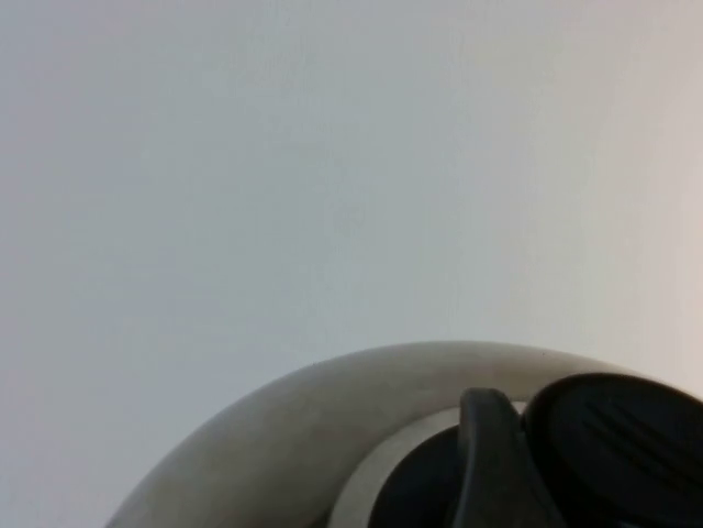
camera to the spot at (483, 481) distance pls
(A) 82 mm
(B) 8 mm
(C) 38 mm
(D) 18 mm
A
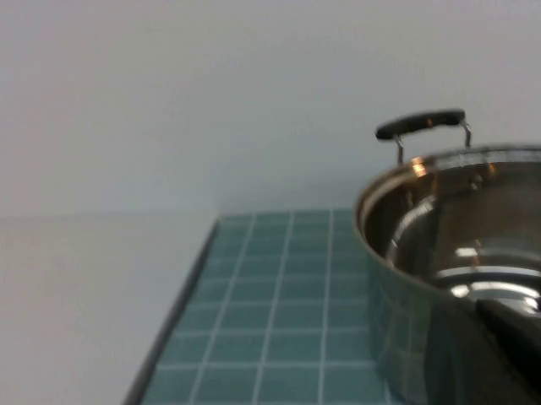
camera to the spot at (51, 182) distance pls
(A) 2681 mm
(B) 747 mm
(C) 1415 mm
B
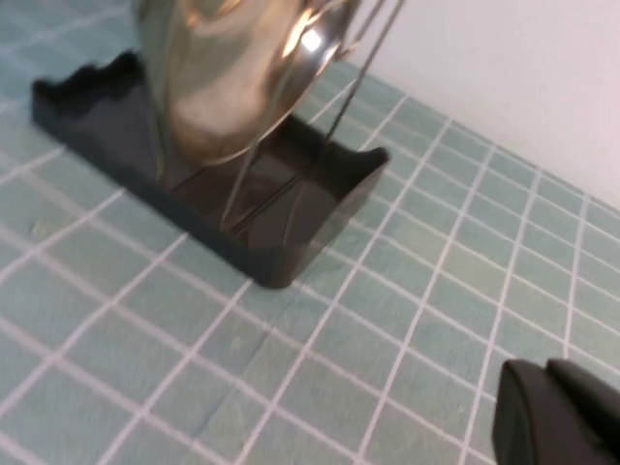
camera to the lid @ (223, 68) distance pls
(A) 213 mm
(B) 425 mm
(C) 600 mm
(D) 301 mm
D
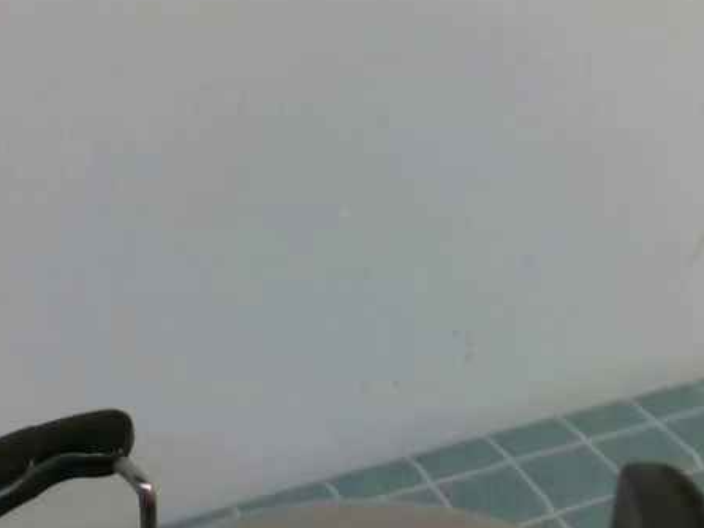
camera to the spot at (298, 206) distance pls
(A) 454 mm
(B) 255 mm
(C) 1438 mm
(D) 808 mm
A
